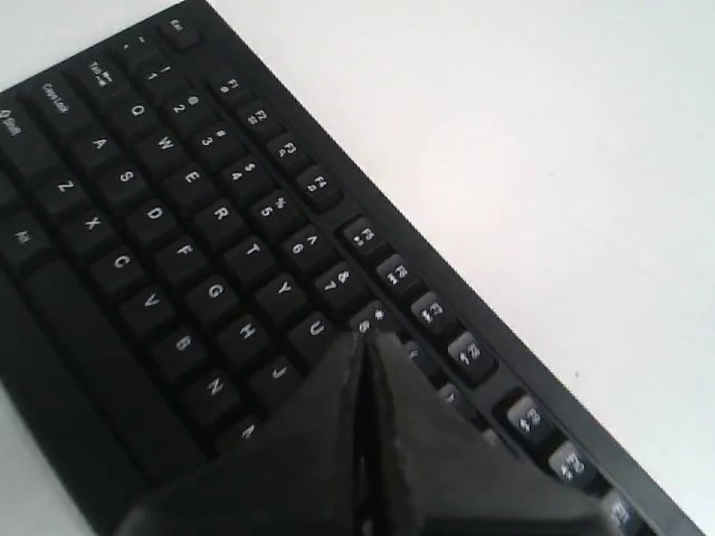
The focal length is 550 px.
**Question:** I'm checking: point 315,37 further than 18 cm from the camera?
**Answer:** yes

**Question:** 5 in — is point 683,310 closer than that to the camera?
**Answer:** no

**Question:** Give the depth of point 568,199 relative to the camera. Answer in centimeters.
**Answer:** 24.3 cm

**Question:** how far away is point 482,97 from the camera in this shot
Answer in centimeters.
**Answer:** 26.0 cm

